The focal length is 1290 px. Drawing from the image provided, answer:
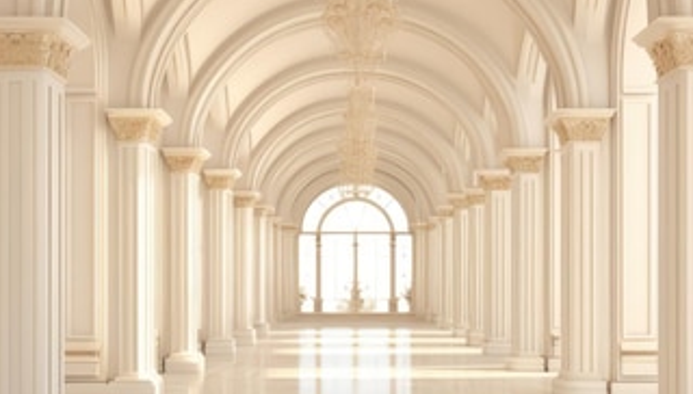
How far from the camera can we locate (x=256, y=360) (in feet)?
73.8

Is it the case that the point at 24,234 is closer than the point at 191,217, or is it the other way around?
the point at 24,234

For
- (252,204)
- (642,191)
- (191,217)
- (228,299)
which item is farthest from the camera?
(252,204)

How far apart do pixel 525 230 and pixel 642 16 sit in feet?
21.0

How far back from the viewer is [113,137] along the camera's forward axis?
50.4 feet

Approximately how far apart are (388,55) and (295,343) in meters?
7.16

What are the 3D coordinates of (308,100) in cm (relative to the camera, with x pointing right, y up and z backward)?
(-94, 238, -3220)

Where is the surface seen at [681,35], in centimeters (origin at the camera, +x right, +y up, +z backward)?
(262, 126, -1020)

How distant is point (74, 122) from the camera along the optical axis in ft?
48.4

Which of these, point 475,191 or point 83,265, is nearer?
point 83,265

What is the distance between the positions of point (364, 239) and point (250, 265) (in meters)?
24.2

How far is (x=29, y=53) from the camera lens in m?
10.2

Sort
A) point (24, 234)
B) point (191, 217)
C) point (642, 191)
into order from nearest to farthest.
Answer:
point (24, 234) < point (642, 191) < point (191, 217)

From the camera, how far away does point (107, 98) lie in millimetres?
15212

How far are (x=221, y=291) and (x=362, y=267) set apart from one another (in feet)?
102

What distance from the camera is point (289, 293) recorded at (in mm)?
48817

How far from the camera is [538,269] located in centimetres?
2045

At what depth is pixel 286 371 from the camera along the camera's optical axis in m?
19.6

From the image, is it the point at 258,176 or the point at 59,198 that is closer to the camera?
the point at 59,198

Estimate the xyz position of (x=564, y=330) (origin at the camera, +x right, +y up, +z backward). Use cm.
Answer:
(255, -156, -1511)

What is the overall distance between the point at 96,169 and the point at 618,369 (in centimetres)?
629

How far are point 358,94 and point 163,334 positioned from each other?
4.95m

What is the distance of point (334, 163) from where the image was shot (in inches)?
1854
